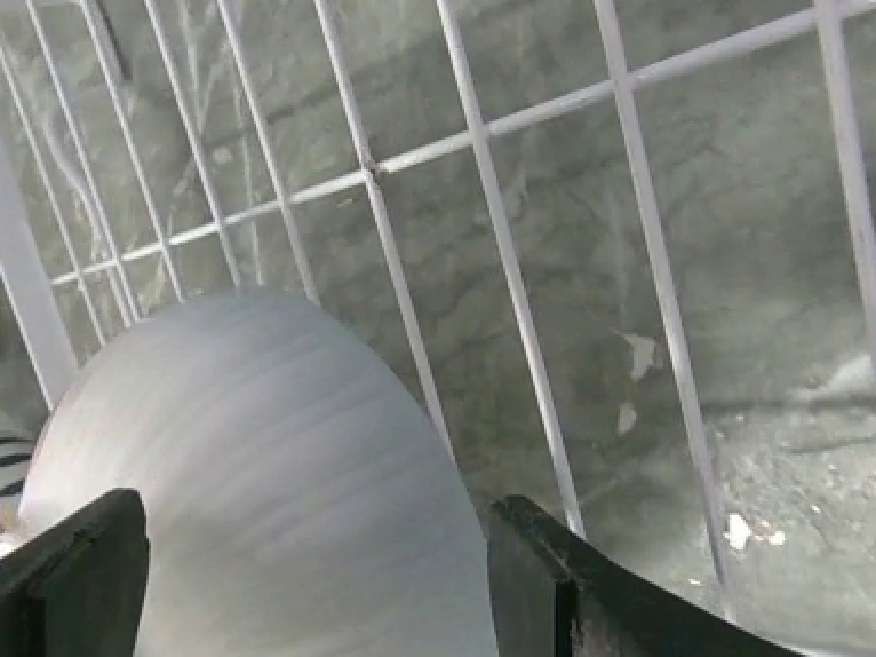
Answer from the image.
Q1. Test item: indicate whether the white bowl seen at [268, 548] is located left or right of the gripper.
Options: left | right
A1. left

